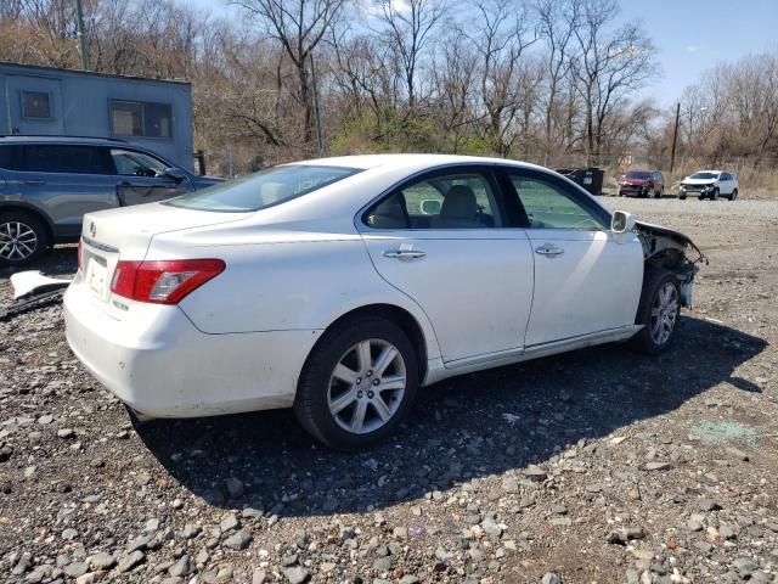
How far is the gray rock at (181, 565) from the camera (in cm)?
244.6
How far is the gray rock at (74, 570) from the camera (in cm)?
241.8
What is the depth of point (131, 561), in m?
2.471
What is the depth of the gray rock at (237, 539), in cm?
260.0
